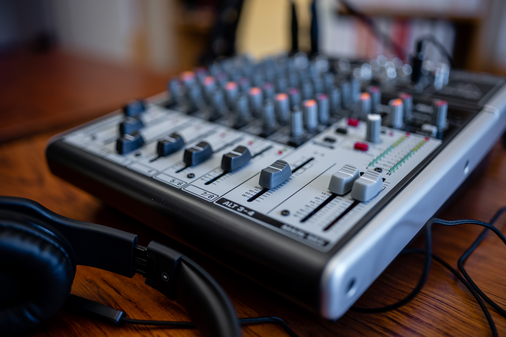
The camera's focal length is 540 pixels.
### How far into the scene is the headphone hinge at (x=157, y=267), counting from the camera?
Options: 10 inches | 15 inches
10 inches

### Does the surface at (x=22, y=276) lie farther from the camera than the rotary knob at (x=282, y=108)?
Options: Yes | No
No

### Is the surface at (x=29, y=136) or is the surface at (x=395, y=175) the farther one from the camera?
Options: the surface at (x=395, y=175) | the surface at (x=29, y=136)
the surface at (x=29, y=136)

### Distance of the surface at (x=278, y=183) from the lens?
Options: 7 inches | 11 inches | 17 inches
11 inches

